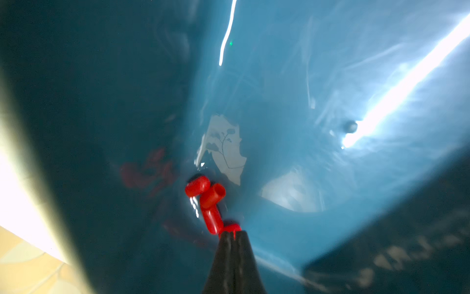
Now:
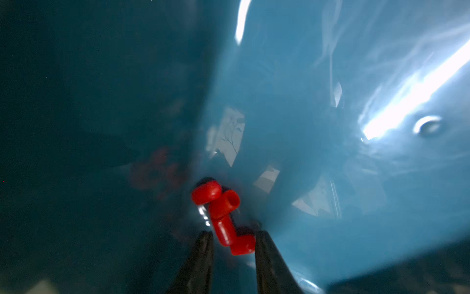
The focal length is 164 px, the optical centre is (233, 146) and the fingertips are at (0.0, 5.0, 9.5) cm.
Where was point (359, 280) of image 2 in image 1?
[327, 257]
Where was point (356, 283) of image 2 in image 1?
[325, 261]
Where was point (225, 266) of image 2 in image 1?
[208, 250]
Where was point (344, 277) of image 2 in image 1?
[315, 257]
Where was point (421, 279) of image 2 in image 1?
[373, 248]
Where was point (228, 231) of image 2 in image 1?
[215, 220]
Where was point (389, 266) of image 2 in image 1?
[347, 240]
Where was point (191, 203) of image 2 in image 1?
[184, 196]
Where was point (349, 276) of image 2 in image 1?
[318, 255]
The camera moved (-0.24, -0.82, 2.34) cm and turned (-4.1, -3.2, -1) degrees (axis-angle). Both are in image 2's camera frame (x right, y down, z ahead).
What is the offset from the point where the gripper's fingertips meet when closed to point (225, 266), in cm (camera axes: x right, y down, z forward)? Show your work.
Match in image 1: (208, 250)
Lens distortion: small
Corrected for the turn = (208, 250) rotated by (4.1, 3.2, 1) degrees = (217, 233)
Disparity in y = 233 - 266 = -33 px
Pixels from centre = 233 - 146 = 87 px
Depth = (focal length · move down - pixels from centre · move ahead) / disparity = (164 · (-0.82) - 87 · 2.34) / (-33) = (-134.48 - 203.58) / (-33) = -338.06 / (-33) = 10.2 cm
Right of the camera ≈ -0.5 cm
Down from the camera ≈ 7.0 cm
Offset = (right, down, depth) - fingertips = (-0.5, 7.0, 10.2) - (0.0, 5.0, 9.5) = (-0.5, 2.0, 0.7) cm
Between the fingers? no
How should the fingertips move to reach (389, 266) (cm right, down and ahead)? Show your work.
Match in image 1: (347, 240)
Lens distortion: small
Corrected for the turn = (347, 240) rotated by (4.1, 3.2, 1) degrees = (355, 230)
Disparity in y = 230 - 266 = -36 px
Pixels from centre = 230 - 146 = 84 px
Depth = (focal length · move down - pixels from centre · move ahead) / disparity = (164 · (-0.82) - 84 · 2.34) / (-36) = (-134.48 - 196.56) / (-36) = -331.04 / (-36) = 9.2 cm
Right of the camera ≈ 8.8 cm
Down from the camera ≈ 6.3 cm
Offset = (right, down, depth) - fingertips = (8.8, 6.3, 9.2) - (0.0, 5.0, 9.5) = (8.8, 1.3, -0.3) cm
Between the fingers? no
